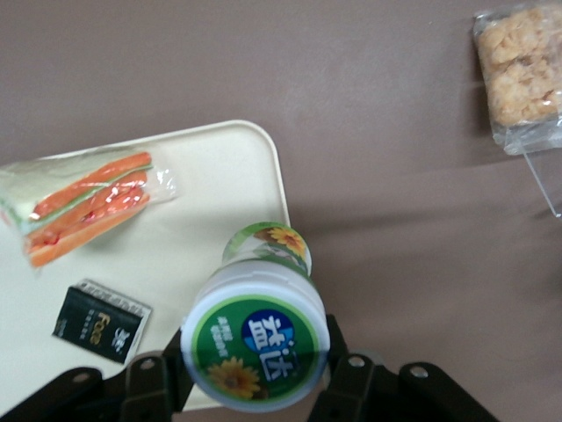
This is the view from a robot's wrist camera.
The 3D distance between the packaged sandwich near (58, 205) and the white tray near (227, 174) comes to 13 cm.
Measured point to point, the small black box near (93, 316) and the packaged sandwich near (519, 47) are 41 cm apart.
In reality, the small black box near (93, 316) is 7 cm wide.
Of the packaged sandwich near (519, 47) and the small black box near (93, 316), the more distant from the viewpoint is the small black box.
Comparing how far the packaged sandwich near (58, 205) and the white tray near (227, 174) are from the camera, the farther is the white tray.
